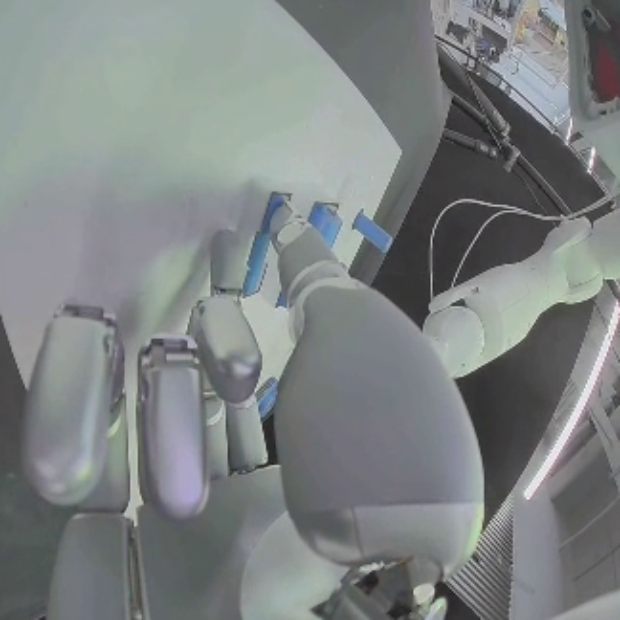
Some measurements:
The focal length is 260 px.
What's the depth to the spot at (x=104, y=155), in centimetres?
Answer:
5.7 cm
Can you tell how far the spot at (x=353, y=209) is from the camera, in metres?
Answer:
0.259 m
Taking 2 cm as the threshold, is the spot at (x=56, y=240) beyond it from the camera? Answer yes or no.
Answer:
yes
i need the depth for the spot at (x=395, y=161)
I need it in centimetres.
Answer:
31.9 cm
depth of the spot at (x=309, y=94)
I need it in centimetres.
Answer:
12.3 cm
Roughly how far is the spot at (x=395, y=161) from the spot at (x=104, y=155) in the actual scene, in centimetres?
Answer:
33.7 cm
